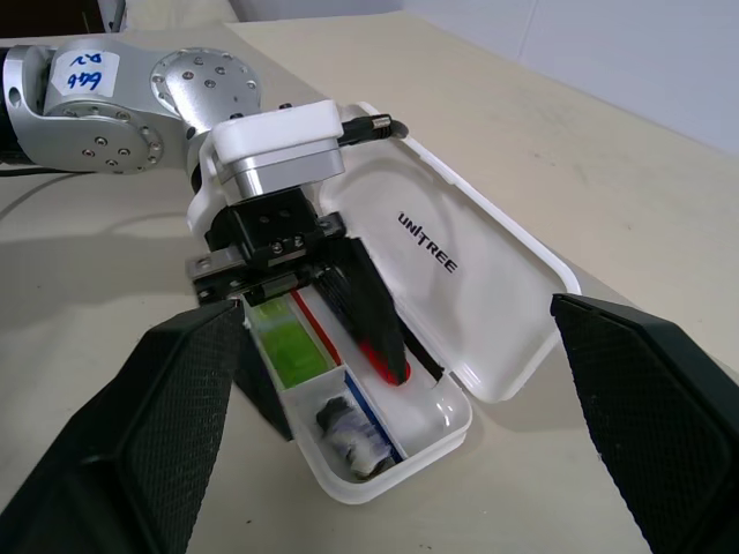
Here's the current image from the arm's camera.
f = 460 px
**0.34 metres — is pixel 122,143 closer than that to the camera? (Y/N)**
Y

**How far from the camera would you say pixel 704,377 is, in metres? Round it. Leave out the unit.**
0.06

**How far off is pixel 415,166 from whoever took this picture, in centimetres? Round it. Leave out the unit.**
26

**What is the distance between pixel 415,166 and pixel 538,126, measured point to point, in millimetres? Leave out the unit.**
371

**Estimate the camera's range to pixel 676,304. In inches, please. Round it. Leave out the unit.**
13

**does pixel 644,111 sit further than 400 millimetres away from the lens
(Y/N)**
Y

